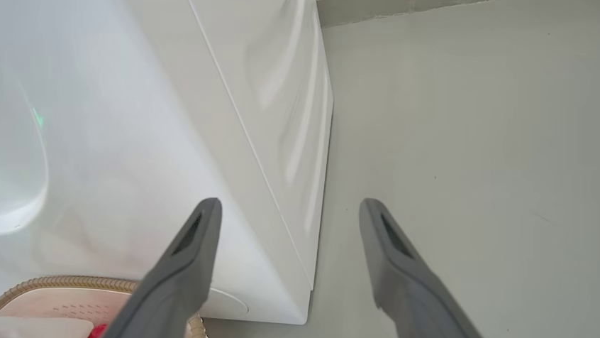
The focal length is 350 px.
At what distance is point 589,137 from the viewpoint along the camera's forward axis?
1.795 ft

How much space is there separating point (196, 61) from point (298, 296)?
11.10 inches

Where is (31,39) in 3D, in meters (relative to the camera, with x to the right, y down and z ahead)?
(-0.127, -0.062, 0.158)

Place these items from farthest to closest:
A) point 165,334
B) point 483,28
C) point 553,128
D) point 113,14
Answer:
point 483,28
point 553,128
point 113,14
point 165,334

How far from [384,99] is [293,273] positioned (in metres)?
0.464

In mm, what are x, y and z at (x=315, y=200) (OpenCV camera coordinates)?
(21, 46, 495)

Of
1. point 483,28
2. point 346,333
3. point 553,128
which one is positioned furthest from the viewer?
point 483,28

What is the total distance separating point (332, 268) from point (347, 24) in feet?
2.398

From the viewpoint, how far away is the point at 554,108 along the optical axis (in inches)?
23.84

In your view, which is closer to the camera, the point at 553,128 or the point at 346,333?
the point at 346,333

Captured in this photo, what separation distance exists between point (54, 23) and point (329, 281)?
413 millimetres

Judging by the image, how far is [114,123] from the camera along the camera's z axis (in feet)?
0.632

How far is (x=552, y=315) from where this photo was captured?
388 mm

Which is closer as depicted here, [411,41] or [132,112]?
[132,112]

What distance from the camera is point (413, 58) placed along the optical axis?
2.615 ft

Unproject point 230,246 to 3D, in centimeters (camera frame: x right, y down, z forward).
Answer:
(-5.8, 6.4, 28.2)

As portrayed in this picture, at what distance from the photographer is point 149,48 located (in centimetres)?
15.9

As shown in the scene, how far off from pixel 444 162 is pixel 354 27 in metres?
0.534

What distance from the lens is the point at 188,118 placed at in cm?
18.8

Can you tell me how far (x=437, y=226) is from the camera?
49.6cm

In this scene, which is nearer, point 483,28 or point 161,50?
point 161,50

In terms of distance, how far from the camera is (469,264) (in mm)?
448

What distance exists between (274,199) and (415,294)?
0.246 metres
